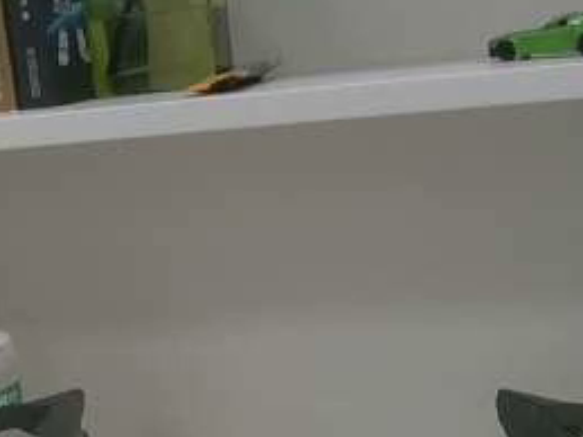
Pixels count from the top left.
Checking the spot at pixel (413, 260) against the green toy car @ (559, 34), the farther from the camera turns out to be the spot at pixel (413, 260).
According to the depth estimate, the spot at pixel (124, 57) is fifty-nine centimetres from the camera.
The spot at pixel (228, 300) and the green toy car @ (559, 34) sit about thirty-six centimetres from each other.
